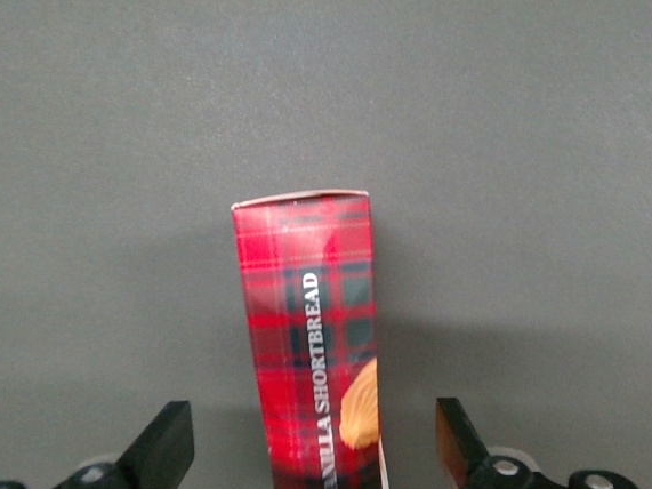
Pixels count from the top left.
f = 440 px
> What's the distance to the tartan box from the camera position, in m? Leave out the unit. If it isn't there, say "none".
0.131
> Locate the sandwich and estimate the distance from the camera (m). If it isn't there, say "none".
none
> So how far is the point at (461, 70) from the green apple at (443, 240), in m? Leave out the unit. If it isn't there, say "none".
none
